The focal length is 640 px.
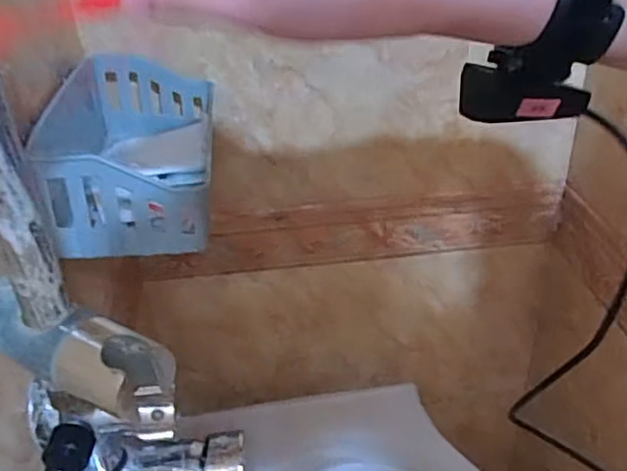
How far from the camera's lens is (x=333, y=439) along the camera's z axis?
0.79 meters

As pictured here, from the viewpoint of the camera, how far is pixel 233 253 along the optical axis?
823 millimetres

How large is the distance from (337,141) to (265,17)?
481 millimetres

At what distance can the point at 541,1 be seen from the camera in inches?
12.01

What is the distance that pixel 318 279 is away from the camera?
0.86 metres

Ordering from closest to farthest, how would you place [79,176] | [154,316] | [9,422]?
1. [9,422]
2. [79,176]
3. [154,316]

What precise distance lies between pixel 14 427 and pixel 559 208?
69.8 centimetres

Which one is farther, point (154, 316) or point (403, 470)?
point (154, 316)

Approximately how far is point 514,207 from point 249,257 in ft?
1.17

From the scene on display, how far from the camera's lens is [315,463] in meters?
0.77

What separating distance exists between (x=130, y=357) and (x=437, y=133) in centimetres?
55.0

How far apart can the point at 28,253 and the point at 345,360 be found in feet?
2.30

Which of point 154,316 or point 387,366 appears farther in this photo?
point 387,366

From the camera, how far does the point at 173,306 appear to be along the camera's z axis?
864 millimetres

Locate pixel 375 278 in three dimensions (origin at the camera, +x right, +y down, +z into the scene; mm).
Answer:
(86, 59, 873)

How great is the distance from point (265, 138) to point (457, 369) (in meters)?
0.48

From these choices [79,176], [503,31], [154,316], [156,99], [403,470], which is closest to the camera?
[503,31]

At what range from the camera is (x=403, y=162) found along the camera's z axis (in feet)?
2.59

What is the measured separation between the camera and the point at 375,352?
37.11 inches

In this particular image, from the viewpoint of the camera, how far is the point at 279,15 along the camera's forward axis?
28.4 centimetres

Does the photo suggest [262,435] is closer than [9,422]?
No

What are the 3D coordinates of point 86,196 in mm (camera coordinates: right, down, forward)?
(-162, -27, 452)

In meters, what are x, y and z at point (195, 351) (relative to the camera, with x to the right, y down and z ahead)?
(-0.168, 0.166, 0.906)
